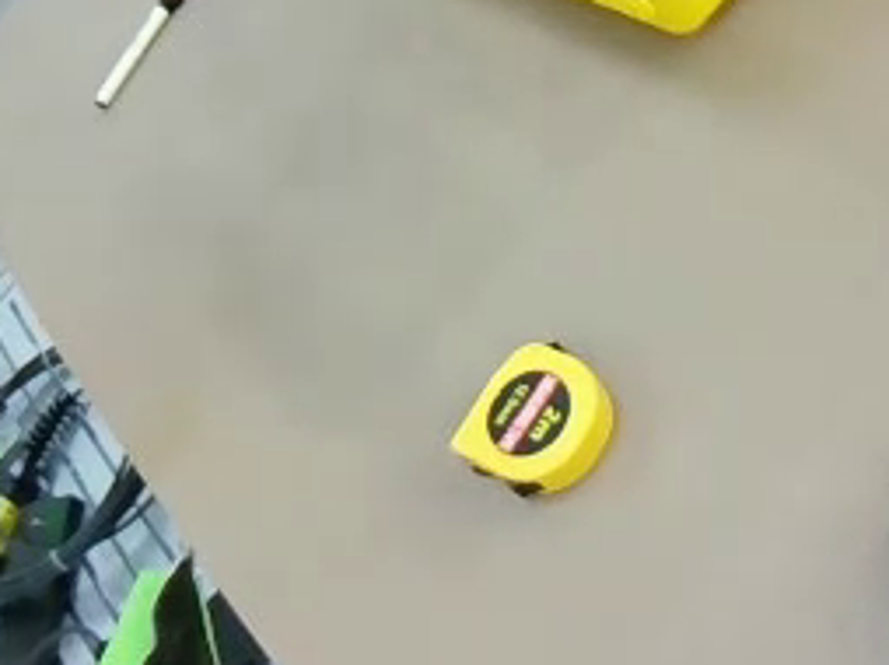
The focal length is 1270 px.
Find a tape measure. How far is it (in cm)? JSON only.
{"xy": [533, 421], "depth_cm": 51.8}
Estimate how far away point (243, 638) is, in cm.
72.2
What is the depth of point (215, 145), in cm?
78.8
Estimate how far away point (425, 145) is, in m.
0.69
